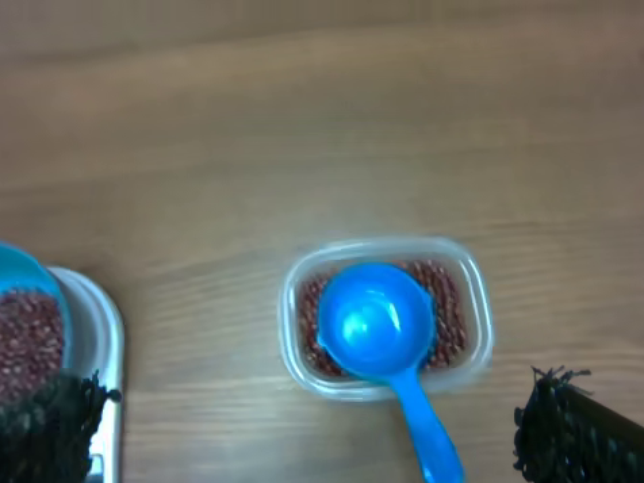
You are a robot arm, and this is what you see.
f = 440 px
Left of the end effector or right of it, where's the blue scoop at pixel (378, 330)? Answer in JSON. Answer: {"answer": "right"}
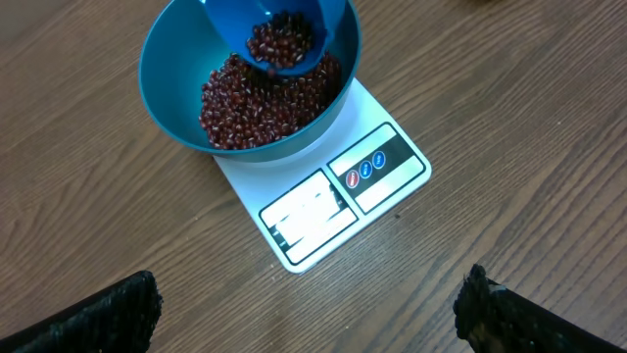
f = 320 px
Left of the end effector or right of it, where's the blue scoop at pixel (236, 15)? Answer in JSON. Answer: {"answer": "left"}
